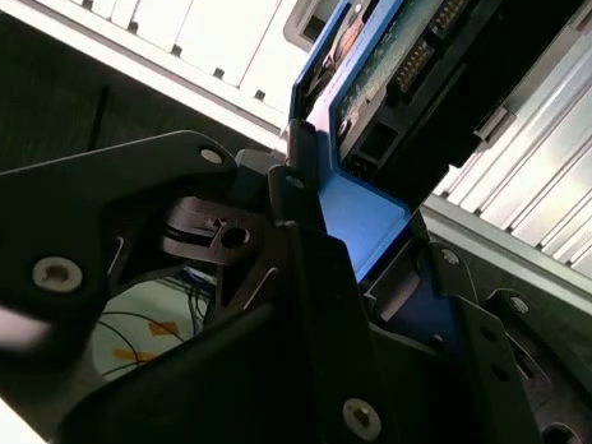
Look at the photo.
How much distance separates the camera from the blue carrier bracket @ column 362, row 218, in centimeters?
The blue carrier bracket @ column 362, row 218 has a depth from the camera of 13.3 cm.
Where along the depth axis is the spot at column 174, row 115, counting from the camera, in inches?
Seen from the camera, the spot at column 174, row 115 lies at a depth of 52.4 in.
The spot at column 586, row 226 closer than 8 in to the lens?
no
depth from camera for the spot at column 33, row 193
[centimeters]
The spot at column 33, row 193 has a depth from the camera of 7.9 cm.
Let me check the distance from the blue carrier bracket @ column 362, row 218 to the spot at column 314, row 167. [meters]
In the real scene, the blue carrier bracket @ column 362, row 218 and the spot at column 314, row 167 are separated by 0.019 m, point to point.
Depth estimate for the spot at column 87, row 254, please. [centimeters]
The spot at column 87, row 254 appears at a camera distance of 7.3 cm.
